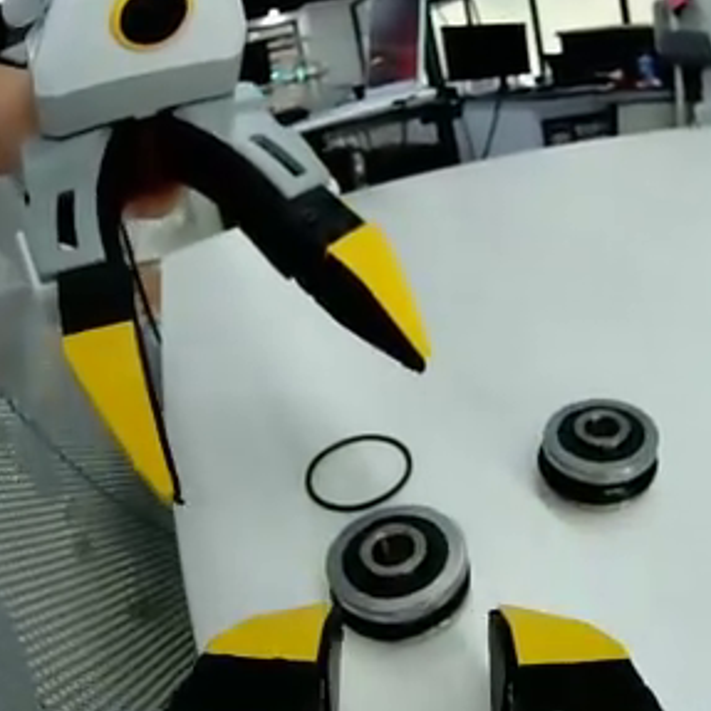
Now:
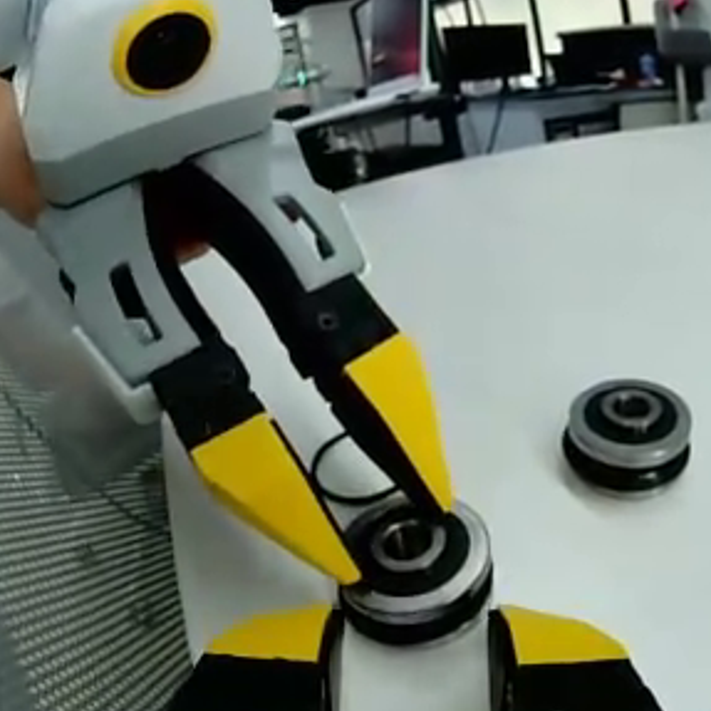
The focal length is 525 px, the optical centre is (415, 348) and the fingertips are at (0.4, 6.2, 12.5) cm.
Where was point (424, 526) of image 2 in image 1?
[408, 533]
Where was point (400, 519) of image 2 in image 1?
[387, 526]
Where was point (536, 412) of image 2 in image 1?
[516, 426]
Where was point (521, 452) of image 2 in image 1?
[499, 466]
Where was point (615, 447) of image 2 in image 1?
[586, 464]
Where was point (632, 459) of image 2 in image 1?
[602, 476]
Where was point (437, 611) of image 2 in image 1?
[420, 611]
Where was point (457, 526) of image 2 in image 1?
[437, 534]
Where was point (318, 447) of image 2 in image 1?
[312, 457]
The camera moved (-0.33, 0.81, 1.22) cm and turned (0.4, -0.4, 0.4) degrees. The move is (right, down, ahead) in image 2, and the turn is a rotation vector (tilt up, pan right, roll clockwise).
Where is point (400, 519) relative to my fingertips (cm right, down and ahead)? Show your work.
Same point in image 1: (387, 526)
Lens distortion: too large to triangulate
Estimated depth ~ 13.6 cm
Right of the camera ~ -0.4 cm
Down from the camera ~ 4.6 cm
Offset = (right, down, depth) - fingertips = (-0.4, 4.6, 13.6) - (0.4, 6.2, 12.5) = (-0.8, -1.6, 1.1) cm
Would closing now pinch that exact spot? maybe
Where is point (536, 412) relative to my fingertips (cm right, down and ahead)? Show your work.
Same point in image 1: (516, 426)
Lens distortion: small
Without the rotation = (516, 426) rotated by (-0.4, 0.4, -0.4) degrees = (520, 429)
Disparity in y = 429 - 412 = 17 px
Pixels from centre = 429 - 348 = 81 px
Depth = (focal length * move down - pixels from centre * move ahead) / disparity = (525 * 0.81 - 81 * 1.22) / 17 = (425.25 - 98.82) / 17 = 326.43 / 17 = 19.2 cm
Right of the camera = (x - centre x) * depth / focal length = (536 - 415) * 19.2 / 525 = 4.4 cm
Down from the camera = (y - centre y) * depth / focal length = (412 - 348) * 19.2 / 525 = 2.3 cm
Offset = (right, down, depth) - fingertips = (4.4, 2.3, 19.2) - (0.4, 6.2, 12.5) = (4.0, -3.9, 6.7) cm
Would closing now pinch that exact spot? no
